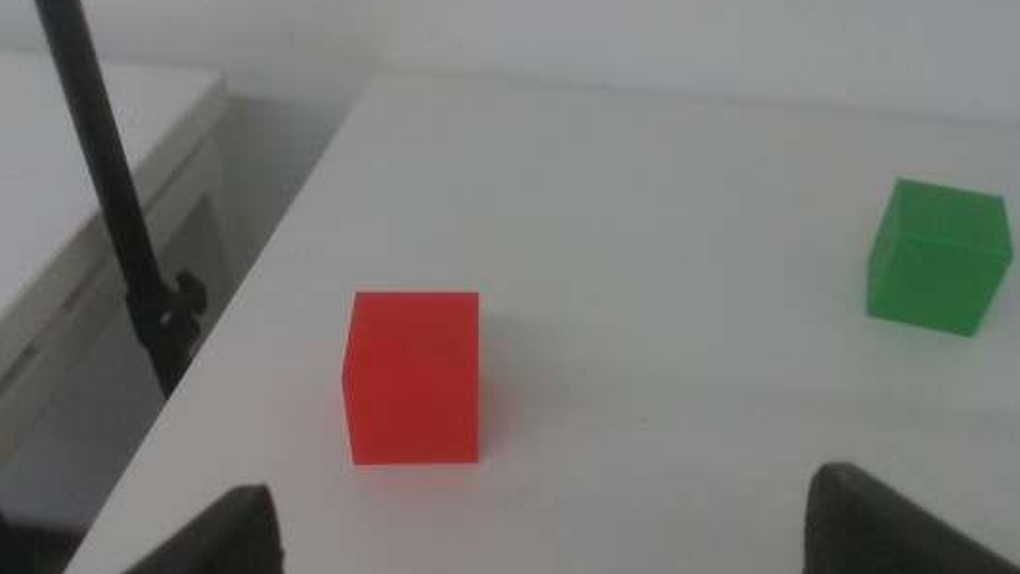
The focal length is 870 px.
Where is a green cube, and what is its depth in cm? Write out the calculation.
Position in the image: (940, 255)
Edges: (925, 328), (955, 188)
Size in the image = sqrt((955 - 925)^2 + (328 - 188)^2) = 143 px
Real size ≈ 6.9 cm
Depth = focal length * real size / size in the image = 870 * 6.9 / 143 = 42.0 cm
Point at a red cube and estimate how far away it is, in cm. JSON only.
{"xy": [414, 377], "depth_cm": 31.8}
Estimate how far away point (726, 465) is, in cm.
35.6
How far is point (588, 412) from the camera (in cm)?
37.7
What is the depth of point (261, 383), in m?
0.386
